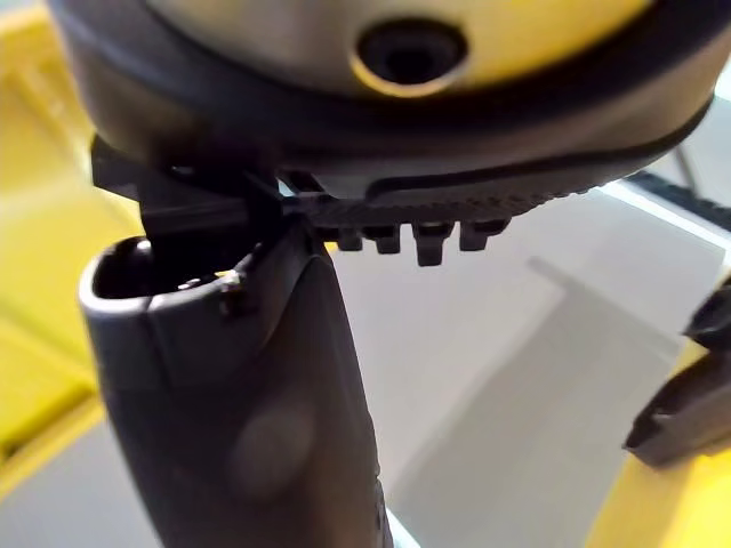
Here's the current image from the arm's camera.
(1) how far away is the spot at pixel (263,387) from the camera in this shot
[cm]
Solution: 4.9cm
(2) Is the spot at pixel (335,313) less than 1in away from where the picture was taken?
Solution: no
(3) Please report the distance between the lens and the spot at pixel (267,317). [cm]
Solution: 4.9cm
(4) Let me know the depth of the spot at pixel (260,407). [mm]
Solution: 50mm
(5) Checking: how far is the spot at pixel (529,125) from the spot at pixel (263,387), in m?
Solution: 0.050m
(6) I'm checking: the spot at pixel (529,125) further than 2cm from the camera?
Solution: yes
